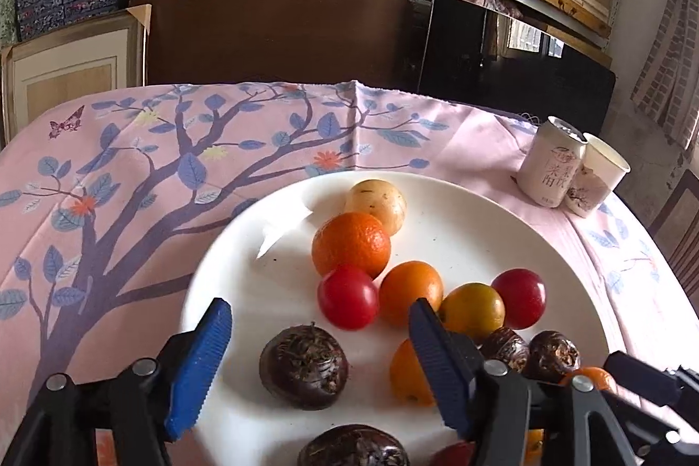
- In a depth map where nearer surfaces are rendered brighter, which of the small red tomato near column 348, row 295 or the paper cup would appear darker?
[a] the small red tomato
[b] the paper cup
- [b]
- Moving from the paper cup to the small red tomato near column 348, row 295, does the horizontal pixel coordinate increase?
[a] no
[b] yes
- [a]
- Which way, right or left, would the paper cup travel in the picture if someone kicked it straight at the small red tomato near column 348, row 295?
[a] right
[b] left
- [b]
- If two balls were rolled at equal speed straight from the camera, one to the paper cup and one to the small red tomato near column 348, row 295, which object would be hit first, the small red tomato near column 348, row 295 or the paper cup?
[a] the small red tomato
[b] the paper cup
- [a]
